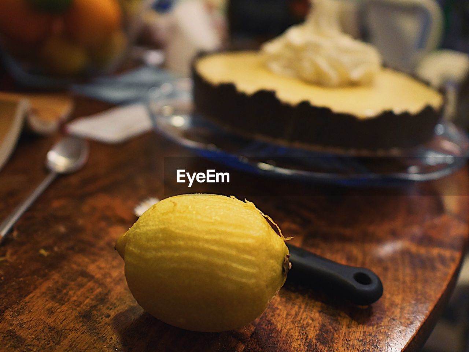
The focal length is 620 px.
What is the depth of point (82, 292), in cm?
33.9
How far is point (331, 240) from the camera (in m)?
0.405
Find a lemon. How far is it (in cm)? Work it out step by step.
Location: (204, 261)
Opposite edges: (120, 254), (287, 268)
Span in the image = sqrt((287 - 120)^2 + (268 - 254)^2) = 168 px
Real span: about 8.2 cm
Depth = focal length * real span / span in the image = 620 * 8.2 / 168 = 30.3 cm
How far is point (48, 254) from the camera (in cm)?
36.3
